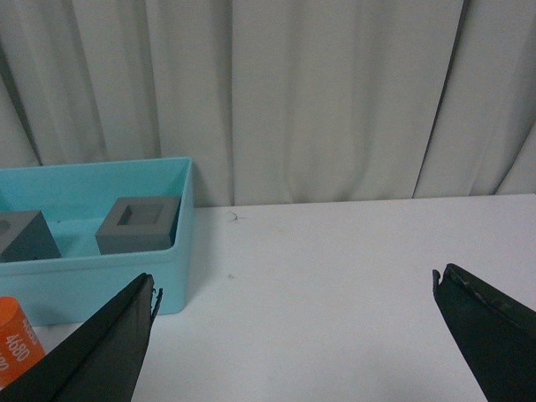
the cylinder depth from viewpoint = 32 centimetres
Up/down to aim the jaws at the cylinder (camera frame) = down
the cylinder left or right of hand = left
